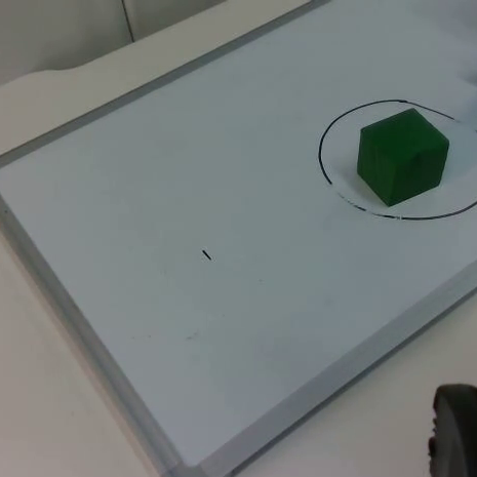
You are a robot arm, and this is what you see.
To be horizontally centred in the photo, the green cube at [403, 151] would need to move left.
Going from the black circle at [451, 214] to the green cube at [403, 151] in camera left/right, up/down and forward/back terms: 1.7 in left, 1.9 in up and 0.7 in back.
